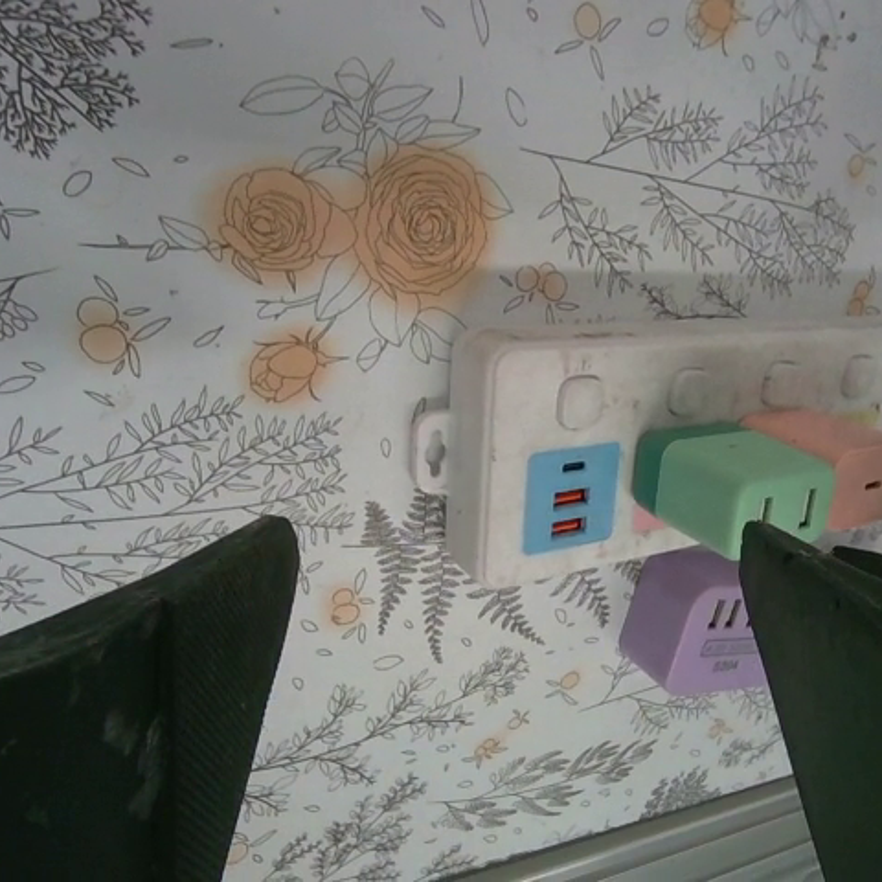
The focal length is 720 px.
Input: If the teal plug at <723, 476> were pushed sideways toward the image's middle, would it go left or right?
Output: left
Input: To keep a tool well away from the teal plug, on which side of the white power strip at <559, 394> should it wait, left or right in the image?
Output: left
